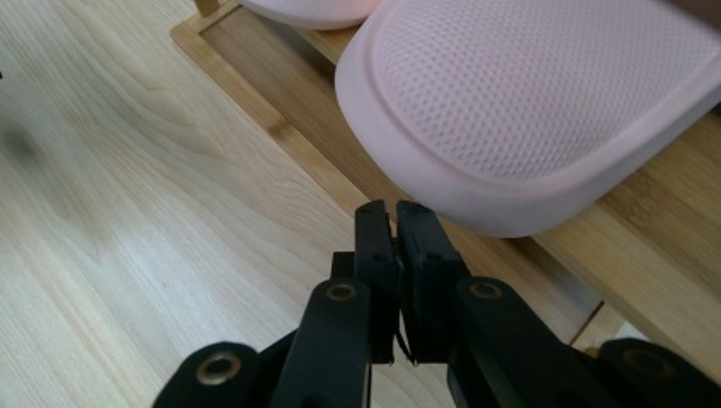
1. Which sits closer to the camera, the spot at pixel [46, 175] or the spot at pixel [682, 203], in this frame?
Of the spot at pixel [682, 203] and the spot at pixel [46, 175], the one nearer the lens is the spot at pixel [682, 203].
2. Estimate how far the spot at pixel [157, 225] lies from the spot at pixel [597, 203] in the physical scene.
A string stretched from the spot at pixel [597, 203] to the spot at pixel [157, 225] would measure 30.9 cm.
3. In this picture, how far from the camera is the spot at pixel [630, 198]?
The scene depth at the spot at pixel [630, 198] is 12.3 cm.
4. distance camera the spot at pixel [157, 225]
In camera coordinates, the spot at pixel [157, 225] has a depth of 30.7 cm.
